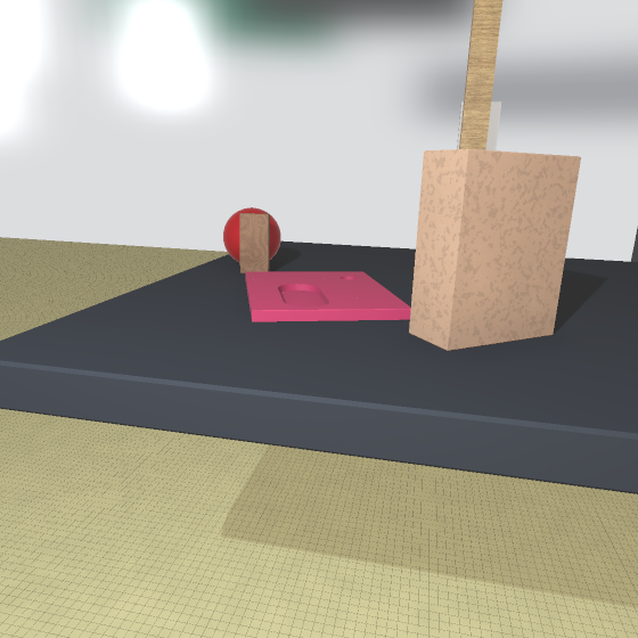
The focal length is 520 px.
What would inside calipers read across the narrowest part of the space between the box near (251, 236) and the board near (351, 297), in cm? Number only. 2.7
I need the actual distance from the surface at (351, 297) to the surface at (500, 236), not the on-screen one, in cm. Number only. 13.9
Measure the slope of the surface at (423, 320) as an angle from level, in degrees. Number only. 90
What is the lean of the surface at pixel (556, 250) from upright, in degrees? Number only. 0
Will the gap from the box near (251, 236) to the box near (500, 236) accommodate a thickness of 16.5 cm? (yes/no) Yes.
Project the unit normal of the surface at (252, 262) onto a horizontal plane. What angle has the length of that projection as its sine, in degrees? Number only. 90
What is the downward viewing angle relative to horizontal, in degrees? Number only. 16
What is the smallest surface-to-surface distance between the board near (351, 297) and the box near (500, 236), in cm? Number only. 3.0
